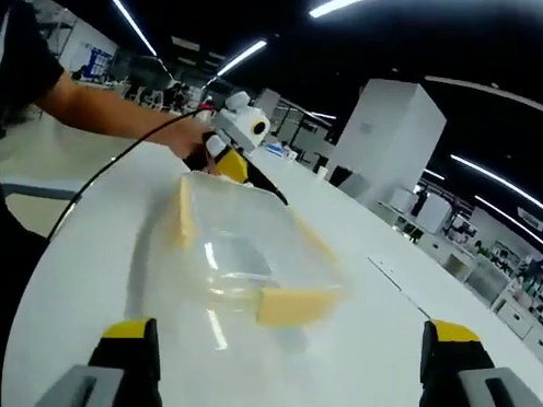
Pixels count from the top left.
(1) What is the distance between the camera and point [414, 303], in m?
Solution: About 0.365 m
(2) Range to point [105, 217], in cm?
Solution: About 23.9 cm
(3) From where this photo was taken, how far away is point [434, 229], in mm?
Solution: About 2054 mm
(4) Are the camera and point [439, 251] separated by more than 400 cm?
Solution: Nope
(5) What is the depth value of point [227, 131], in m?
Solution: About 0.325 m
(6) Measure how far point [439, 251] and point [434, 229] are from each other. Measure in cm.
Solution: About 28.5 cm
